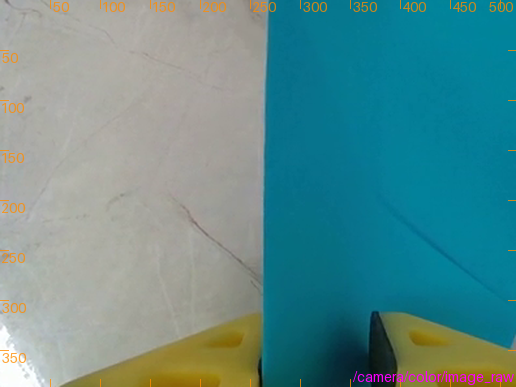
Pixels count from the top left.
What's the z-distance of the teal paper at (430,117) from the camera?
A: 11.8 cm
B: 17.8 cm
A

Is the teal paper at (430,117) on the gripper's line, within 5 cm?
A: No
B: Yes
B

